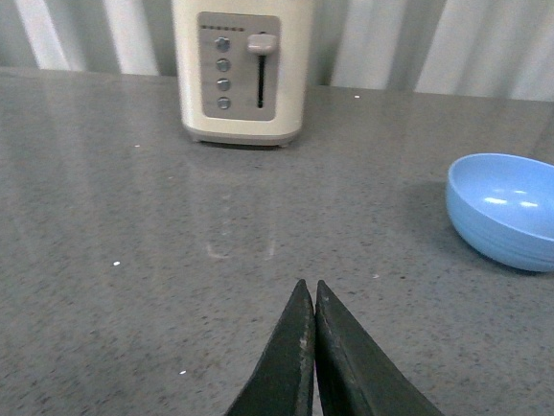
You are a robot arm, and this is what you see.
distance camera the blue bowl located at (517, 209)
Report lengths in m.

0.359 metres

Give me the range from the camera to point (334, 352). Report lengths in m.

0.075 metres

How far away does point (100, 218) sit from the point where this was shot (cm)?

34.5 centimetres

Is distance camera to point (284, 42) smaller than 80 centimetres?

Yep

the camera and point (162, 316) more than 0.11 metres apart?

Yep

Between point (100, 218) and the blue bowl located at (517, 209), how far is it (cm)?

38.7 centimetres

